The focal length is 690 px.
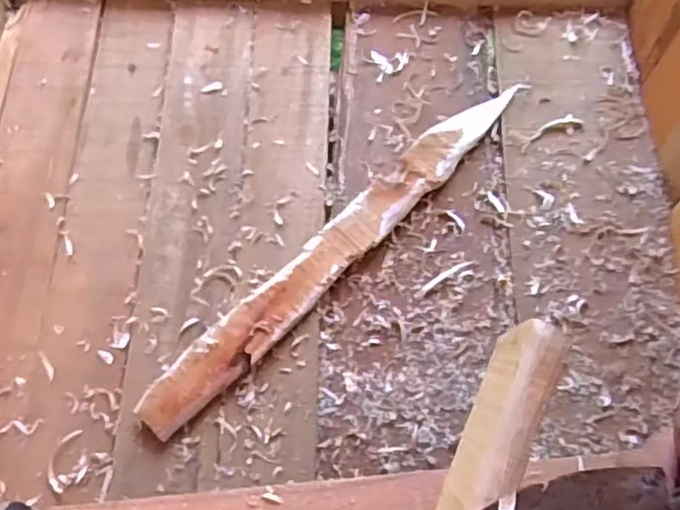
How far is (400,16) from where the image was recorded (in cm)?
79.9

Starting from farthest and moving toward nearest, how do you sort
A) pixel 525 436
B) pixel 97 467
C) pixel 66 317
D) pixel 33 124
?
pixel 33 124 > pixel 66 317 > pixel 97 467 > pixel 525 436

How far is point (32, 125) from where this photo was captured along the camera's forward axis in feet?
2.407

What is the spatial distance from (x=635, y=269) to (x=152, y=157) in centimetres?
49.3

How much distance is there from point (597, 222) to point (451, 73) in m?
0.228

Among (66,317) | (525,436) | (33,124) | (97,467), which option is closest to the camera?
(525,436)

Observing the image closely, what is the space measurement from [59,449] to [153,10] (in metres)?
0.494

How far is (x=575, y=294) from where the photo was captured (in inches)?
25.71

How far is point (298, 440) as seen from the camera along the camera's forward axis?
0.605 meters

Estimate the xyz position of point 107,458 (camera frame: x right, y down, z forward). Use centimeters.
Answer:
(-20.3, 17.7, 60.1)

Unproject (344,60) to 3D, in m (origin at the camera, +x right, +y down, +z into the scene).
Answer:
(0.005, -0.219, 0.782)

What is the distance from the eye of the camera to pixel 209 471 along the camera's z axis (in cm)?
59.6

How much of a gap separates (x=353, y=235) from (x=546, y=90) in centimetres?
27.6

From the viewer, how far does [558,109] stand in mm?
741

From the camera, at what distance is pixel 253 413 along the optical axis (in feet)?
2.014

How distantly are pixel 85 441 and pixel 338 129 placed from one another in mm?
398

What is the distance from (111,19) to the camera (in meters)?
0.790

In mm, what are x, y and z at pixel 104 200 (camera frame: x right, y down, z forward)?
(-240, -56, 705)

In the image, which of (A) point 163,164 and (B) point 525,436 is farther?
(A) point 163,164

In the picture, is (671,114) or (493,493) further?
(671,114)

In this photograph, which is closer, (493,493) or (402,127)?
(493,493)

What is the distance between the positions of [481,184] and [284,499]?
43.1cm

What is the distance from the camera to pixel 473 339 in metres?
0.639
